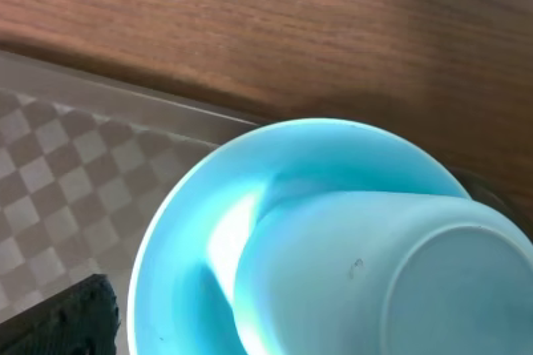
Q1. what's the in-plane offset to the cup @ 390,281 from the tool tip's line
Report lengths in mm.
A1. For a straight-on approach to the cup @ 390,281, shift the end effector 14 millimetres to the right and 15 millimetres up.

